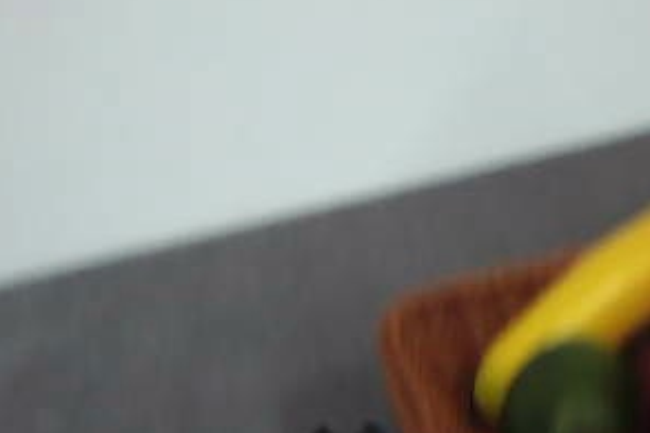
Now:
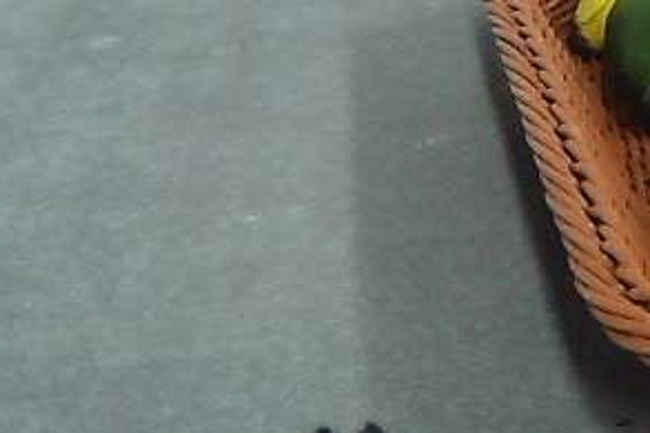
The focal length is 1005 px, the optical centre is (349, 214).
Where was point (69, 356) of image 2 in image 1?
out of view
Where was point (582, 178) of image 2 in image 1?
out of view
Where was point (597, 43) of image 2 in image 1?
[495, 420]
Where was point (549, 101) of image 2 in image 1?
out of view
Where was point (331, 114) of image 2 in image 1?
out of view
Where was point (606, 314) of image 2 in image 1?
out of view
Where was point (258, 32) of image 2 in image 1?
[194, 402]
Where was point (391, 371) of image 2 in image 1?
out of view
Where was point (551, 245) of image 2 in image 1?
out of view
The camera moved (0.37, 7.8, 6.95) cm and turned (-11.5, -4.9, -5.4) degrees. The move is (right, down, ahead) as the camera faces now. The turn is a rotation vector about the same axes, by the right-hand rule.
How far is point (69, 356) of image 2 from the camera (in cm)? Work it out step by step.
Same point in image 1: out of view, so can't triangulate
Depth by eye ≈ 32.7 cm
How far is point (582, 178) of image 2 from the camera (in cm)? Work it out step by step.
Same point in image 1: out of view, so can't triangulate
Depth by eye ≈ 26.0 cm
